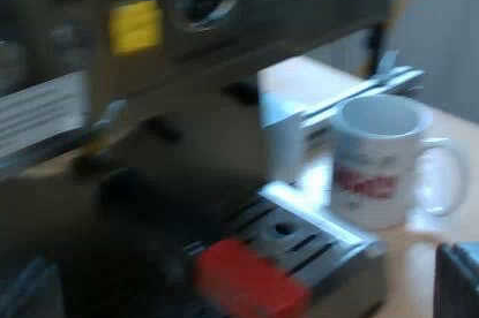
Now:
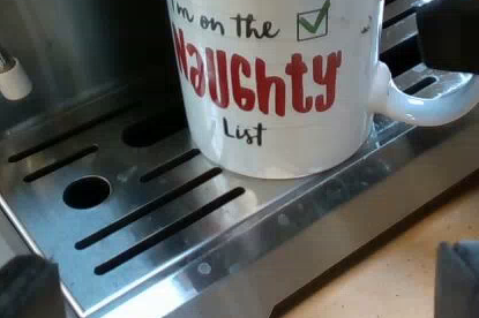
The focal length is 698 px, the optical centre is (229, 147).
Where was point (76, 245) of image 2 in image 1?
out of view
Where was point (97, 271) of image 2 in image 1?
out of view
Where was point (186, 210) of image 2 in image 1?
out of view
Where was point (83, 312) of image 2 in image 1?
out of view
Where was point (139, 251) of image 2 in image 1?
out of view
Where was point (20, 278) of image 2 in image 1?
on the gripper
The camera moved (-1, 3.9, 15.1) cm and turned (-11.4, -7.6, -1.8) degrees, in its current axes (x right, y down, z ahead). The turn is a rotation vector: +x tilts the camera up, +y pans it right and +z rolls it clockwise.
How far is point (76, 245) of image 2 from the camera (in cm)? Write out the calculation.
Same point in image 1: out of view, so can't triangulate
Depth by eye: about 26.7 cm
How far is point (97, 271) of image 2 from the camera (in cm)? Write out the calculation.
Same point in image 1: out of view, so can't triangulate
Depth by eye: about 25.9 cm
